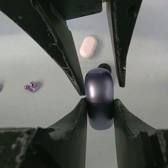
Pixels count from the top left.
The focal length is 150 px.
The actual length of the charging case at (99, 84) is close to 6 centimeters.
